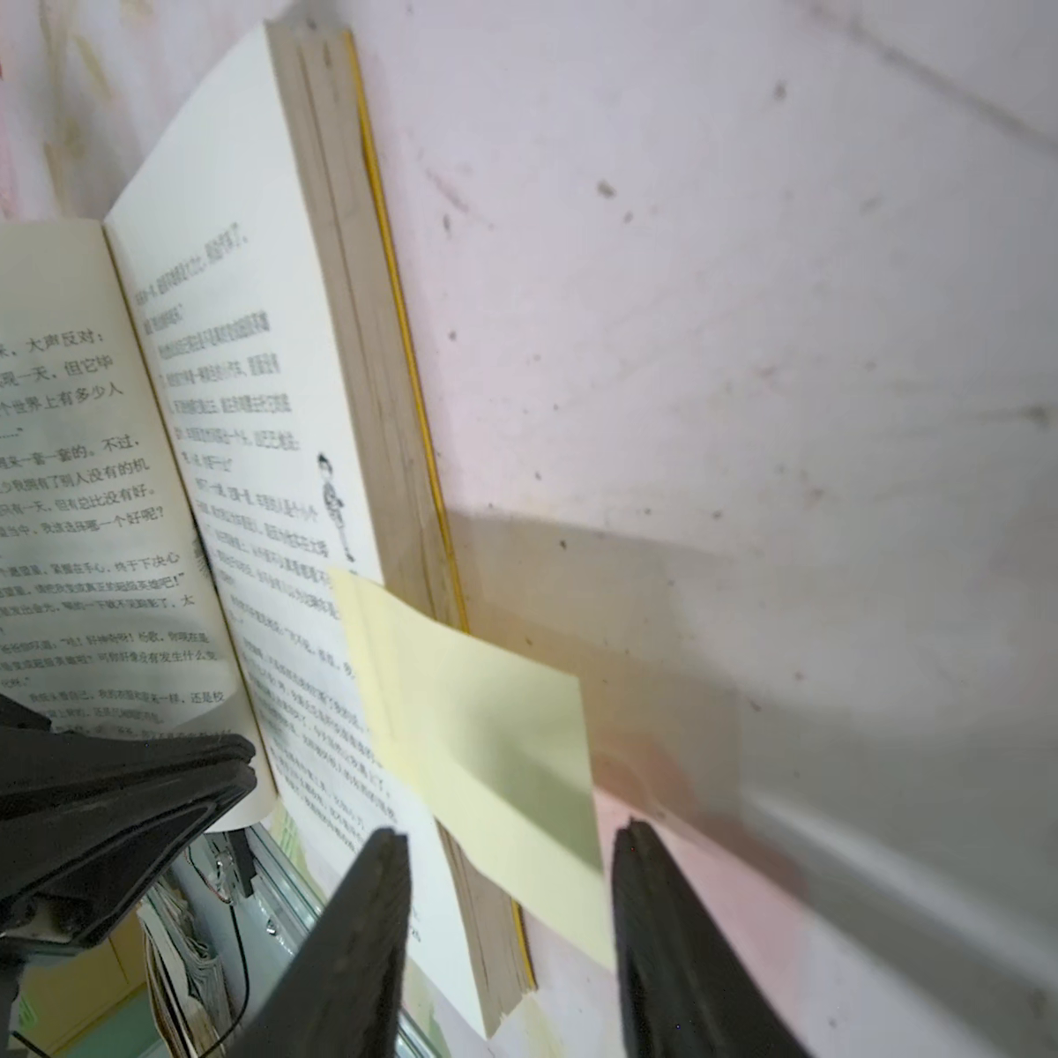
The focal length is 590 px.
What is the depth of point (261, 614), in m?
0.184
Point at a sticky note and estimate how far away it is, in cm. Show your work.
Pixel: (481, 733)
Edges: (340, 570), (601, 855)
Span in pixels = √((601 - 340)² + (855 - 570)²) = 386 px
Physical span ≈ 7.4 cm
Depth = focal length · physical span / span in pixels = 590 · 7.4 / 386 = 11.3 cm
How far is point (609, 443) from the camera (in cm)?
8.8
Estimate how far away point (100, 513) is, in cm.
19.6
